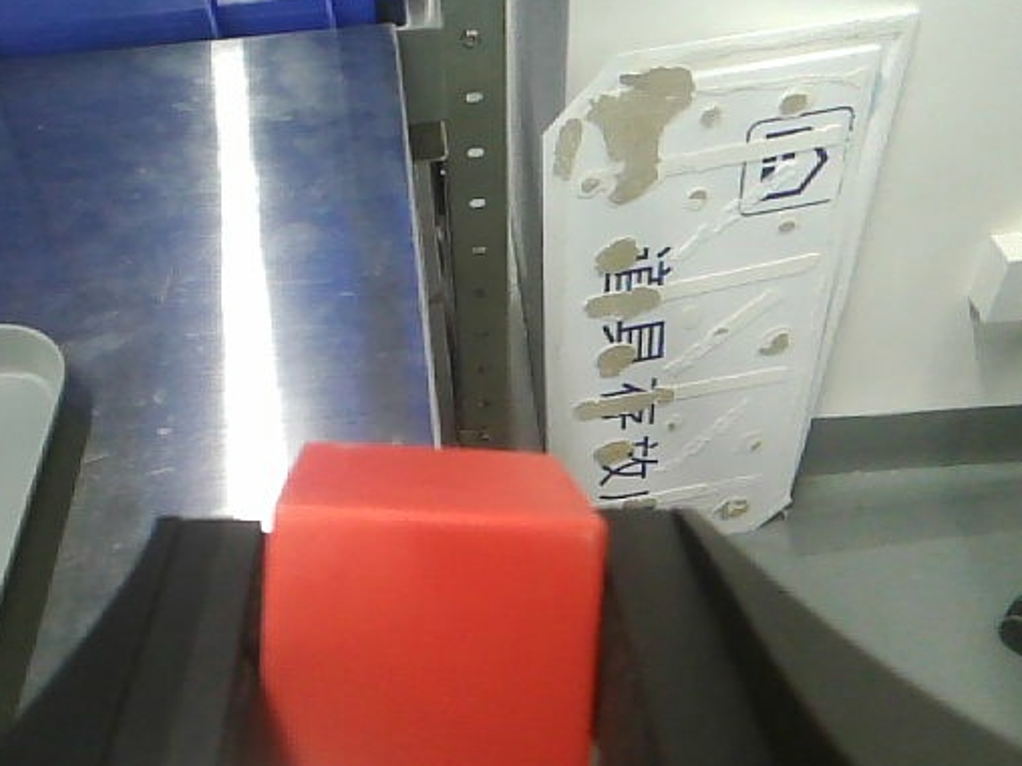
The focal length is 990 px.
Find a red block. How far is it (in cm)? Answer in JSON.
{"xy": [435, 576], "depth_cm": 9.3}
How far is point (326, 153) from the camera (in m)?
0.46
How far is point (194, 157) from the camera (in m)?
0.47
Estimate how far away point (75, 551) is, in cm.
30.9
